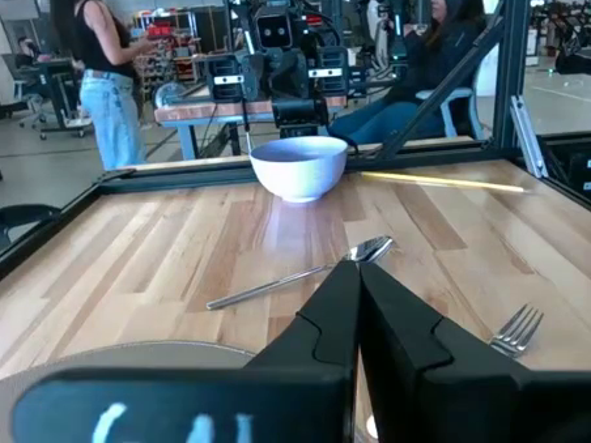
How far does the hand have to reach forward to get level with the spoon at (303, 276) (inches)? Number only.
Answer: 11.8
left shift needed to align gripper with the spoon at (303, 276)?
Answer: Yes
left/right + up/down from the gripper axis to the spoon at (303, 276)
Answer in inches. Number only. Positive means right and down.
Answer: -1.3, 6.3
